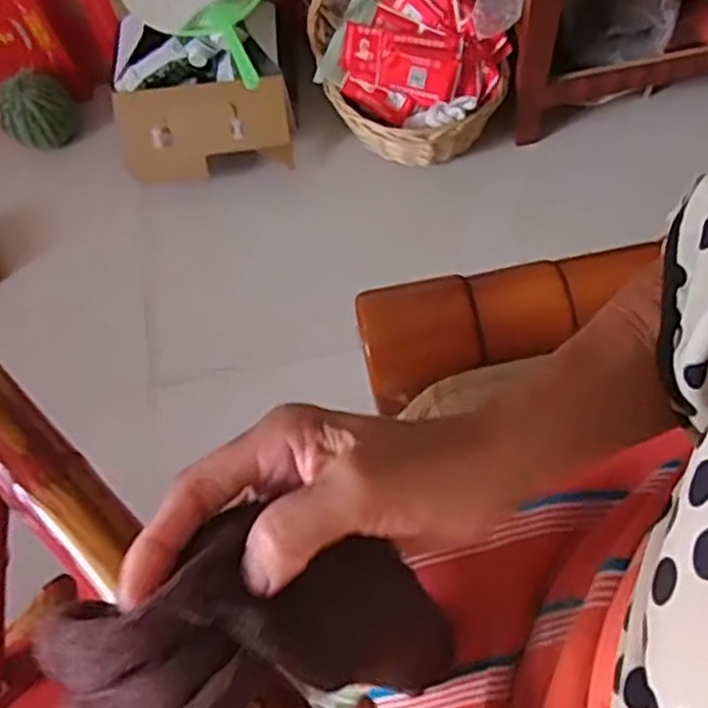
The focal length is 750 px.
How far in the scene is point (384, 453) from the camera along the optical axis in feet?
0.90

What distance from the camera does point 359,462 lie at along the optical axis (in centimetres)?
26.5

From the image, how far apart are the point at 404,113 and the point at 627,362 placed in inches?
37.40

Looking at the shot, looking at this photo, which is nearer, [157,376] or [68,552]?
[68,552]

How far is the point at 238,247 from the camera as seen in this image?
126.0cm

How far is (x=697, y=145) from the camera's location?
127.1 centimetres

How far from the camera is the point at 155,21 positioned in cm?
118.2

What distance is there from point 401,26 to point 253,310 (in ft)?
1.69

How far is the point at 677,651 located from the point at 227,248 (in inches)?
43.18

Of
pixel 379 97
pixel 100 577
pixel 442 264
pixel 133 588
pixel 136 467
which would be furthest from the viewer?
pixel 442 264

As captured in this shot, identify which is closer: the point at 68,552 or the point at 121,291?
the point at 68,552

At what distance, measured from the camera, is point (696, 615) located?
0.24 m

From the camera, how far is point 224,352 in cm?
119.4

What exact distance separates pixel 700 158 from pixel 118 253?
102.9cm

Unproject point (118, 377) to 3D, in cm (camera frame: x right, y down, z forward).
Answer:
(-34.9, 3.2, 115.1)

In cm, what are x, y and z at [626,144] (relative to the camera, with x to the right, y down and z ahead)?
(48.7, -37.4, 127.4)

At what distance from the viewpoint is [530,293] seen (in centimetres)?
62.4

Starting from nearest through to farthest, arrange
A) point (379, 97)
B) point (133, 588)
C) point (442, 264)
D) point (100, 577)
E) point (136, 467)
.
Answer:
point (133, 588)
point (100, 577)
point (136, 467)
point (379, 97)
point (442, 264)

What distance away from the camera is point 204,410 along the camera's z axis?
1.14 metres

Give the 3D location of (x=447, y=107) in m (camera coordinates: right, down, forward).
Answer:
(0.145, -0.383, 1.122)

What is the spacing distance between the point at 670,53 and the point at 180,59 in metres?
0.81

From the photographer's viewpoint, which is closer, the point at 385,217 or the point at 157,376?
the point at 157,376

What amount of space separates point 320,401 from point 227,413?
0.15 metres
